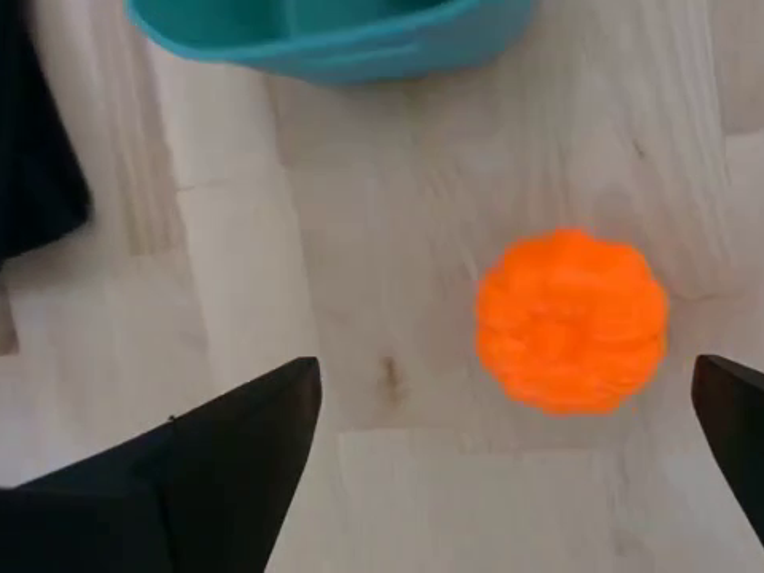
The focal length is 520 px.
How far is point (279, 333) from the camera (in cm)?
18.9
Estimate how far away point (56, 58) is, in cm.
19.8
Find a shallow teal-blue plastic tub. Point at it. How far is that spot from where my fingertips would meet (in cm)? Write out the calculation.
Where the fingertips would meet: pixel (505, 376), depth ~ 10.9 cm
Shallow teal-blue plastic tub: pixel (317, 40), depth ~ 11.3 cm
Ahead = object depth - fingertip depth = 11.3 - 10.9 = 0.4 cm
Right of the fingertips ~ -4.1 cm
Down from the fingertips ~ -7.3 cm
Distance = sqrt(ahead**2 + right**2 + down**2) = sqrt(0.4**2 + (-4.1)**2 + (-7.3)**2) = 8.4 cm
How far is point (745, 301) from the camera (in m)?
0.152
